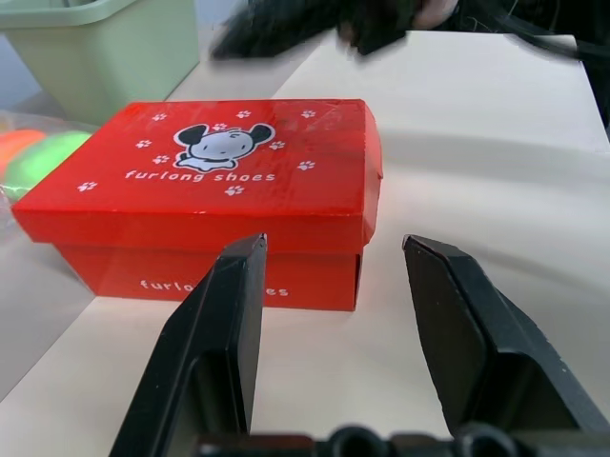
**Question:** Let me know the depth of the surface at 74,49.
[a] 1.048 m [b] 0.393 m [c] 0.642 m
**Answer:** b

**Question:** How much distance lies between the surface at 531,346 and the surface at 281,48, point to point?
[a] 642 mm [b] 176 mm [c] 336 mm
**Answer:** b

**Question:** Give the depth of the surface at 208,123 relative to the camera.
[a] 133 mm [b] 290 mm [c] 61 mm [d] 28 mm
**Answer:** b

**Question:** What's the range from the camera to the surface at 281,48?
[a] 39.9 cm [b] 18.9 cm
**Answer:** b

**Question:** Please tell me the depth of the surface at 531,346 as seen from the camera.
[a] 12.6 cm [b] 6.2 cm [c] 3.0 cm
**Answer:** b

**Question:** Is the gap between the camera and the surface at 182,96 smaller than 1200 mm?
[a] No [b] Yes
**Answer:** b

